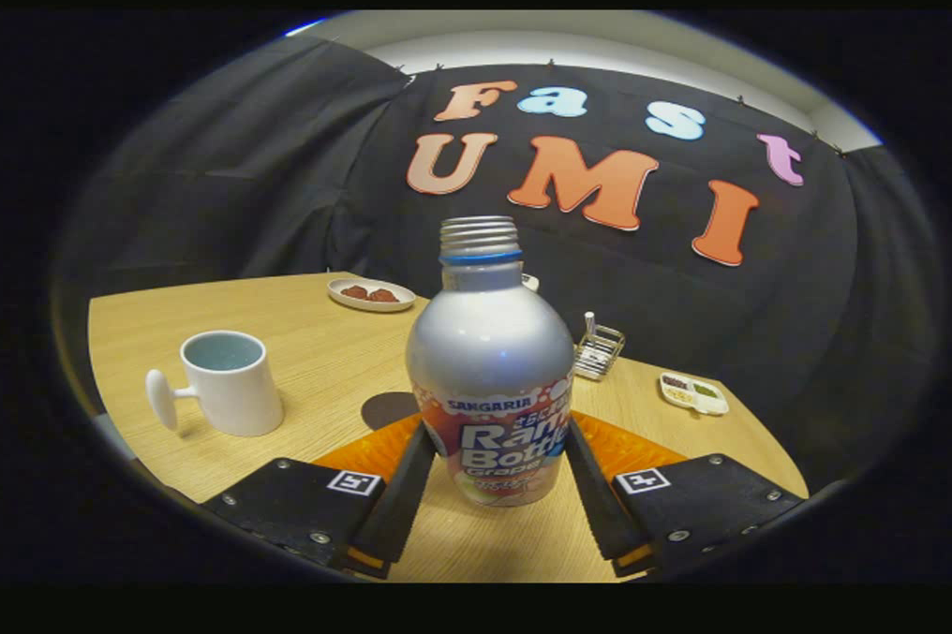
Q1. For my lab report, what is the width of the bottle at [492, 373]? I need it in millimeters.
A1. 58 mm

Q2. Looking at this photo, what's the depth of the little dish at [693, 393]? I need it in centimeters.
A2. 48.9 cm

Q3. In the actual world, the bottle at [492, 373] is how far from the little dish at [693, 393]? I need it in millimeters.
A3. 589 mm

